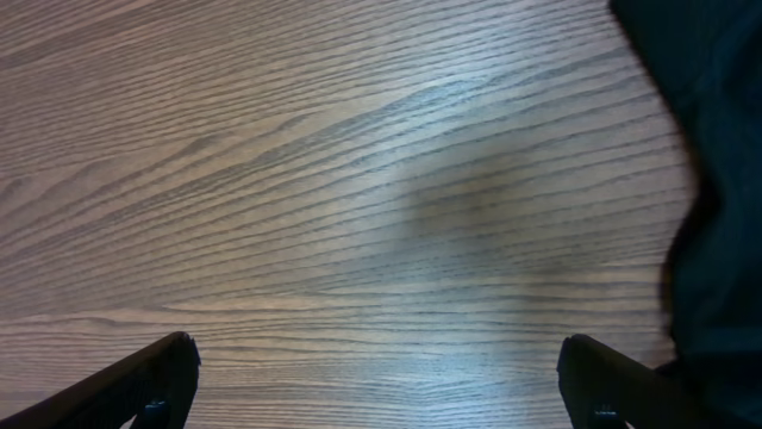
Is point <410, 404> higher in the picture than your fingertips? No.
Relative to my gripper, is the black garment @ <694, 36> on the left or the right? Right.
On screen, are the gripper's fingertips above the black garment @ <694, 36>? No.
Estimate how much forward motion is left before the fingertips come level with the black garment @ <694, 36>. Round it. Roughly 13 centimeters.
